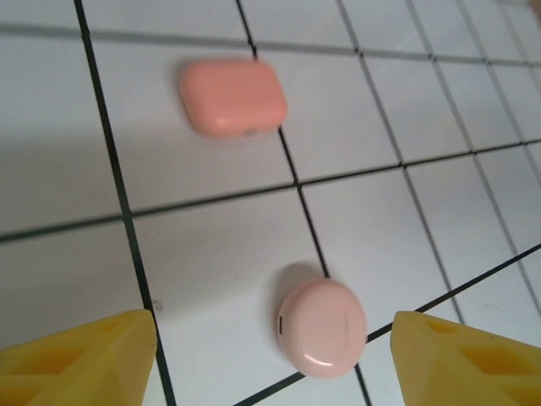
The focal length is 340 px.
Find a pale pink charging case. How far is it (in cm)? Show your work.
Location: (322, 320)
Edges: (296, 288), (349, 369)
Apparent span = sqrt((349 - 296)^2 + (369 - 288)^2) = 97 px
Actual span ≈ 4.9 cm
Distance from the camera = focal length * actual span / apparent span = 340 * 4.9 / 97 = 17.2 cm
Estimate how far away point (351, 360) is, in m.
0.169
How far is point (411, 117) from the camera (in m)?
0.278
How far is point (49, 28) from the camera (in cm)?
16.7
